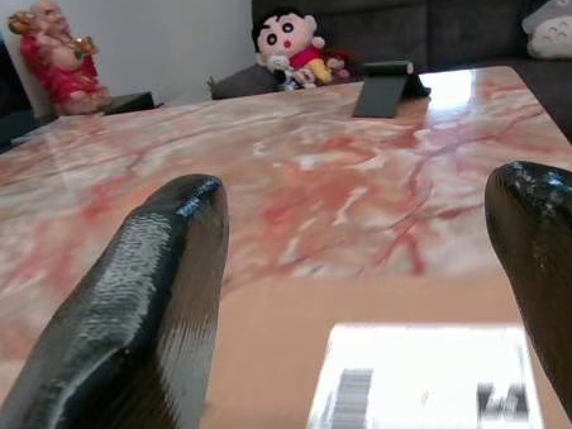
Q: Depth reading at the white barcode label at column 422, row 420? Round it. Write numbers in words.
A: twenty-two centimetres
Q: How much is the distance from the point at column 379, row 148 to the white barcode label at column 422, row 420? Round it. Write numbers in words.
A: forty centimetres
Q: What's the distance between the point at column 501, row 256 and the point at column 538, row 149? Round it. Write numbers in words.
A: forty-six centimetres
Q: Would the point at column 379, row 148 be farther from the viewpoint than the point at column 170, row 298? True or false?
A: true
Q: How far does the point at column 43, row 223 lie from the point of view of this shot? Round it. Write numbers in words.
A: fifty-six centimetres
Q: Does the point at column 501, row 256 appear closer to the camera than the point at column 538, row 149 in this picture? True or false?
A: true
